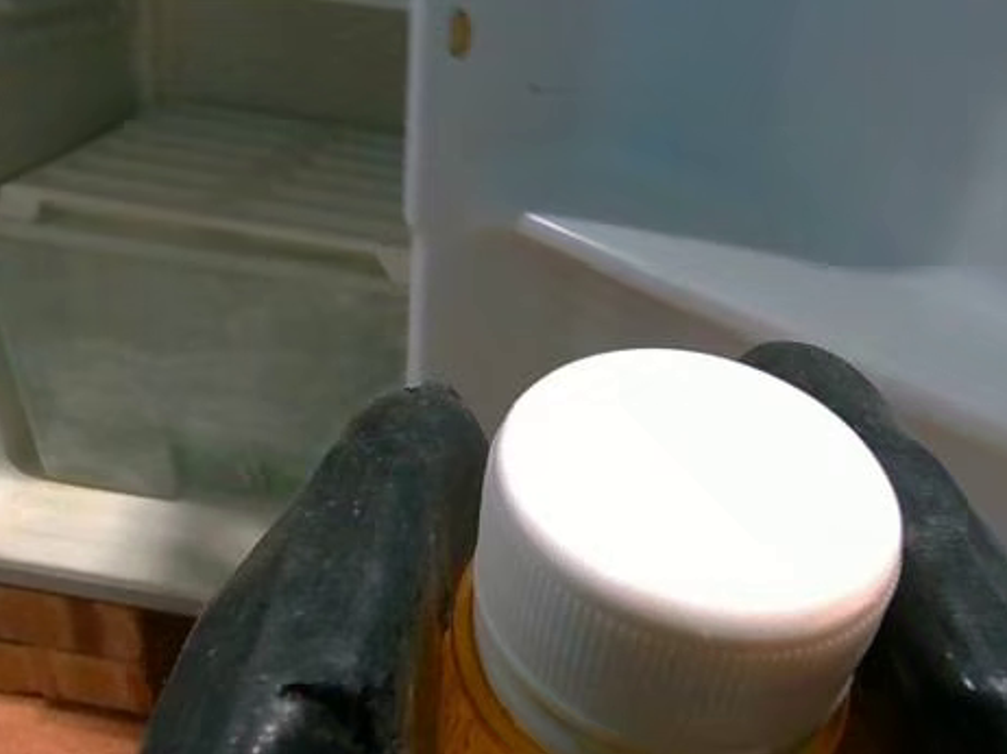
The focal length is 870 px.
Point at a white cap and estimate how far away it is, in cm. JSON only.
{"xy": [692, 543], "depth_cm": 5.8}
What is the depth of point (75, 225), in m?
0.587
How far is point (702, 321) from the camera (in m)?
0.255
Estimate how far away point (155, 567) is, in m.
0.643
